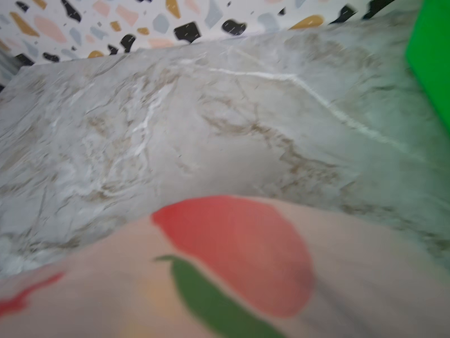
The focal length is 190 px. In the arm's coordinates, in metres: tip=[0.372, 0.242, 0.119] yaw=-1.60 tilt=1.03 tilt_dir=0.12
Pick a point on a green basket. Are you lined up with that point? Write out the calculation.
Green basket: pixel (439, 65)
Where the gripper would land if lowered vertically: (239, 281)
Error right in the picture ≈ 0.218 m
Error up in the picture ≈ 0.170 m
Picture right, in the arm's axes = (cos(yaw), sin(yaw)) = (cos(-1.60), sin(-1.60)) = (-0.029, -1.000)
Picture up, in the arm's axes = (-sin(yaw), cos(yaw)) = (1.000, -0.029)
Move = error right × picture right + error up × picture up = 0.218 × (-0.029, -1.000) + 0.170 × (1.000, -0.029) = (0.164, -0.223) m
Goal = tip + move = (0.372, 0.242) + (0.164, -0.223) = (0.536, 0.019) m
Distance to move = √(0.164² + (-0.223)²) = 0.277 m
Lined up (within 0.02 m)? 0.277 ≥ 0.02, so no
